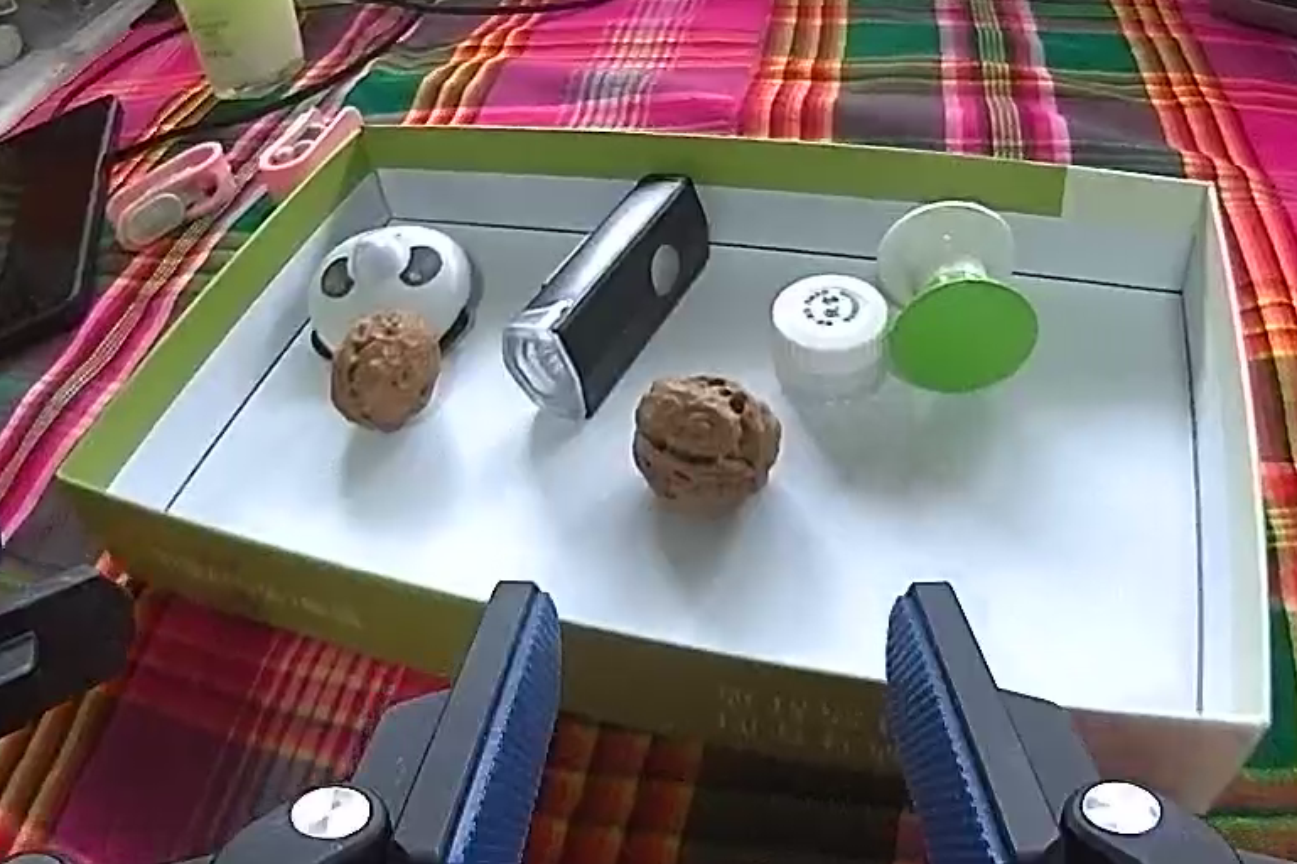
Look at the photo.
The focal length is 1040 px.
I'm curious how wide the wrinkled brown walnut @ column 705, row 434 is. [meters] 0.029 metres
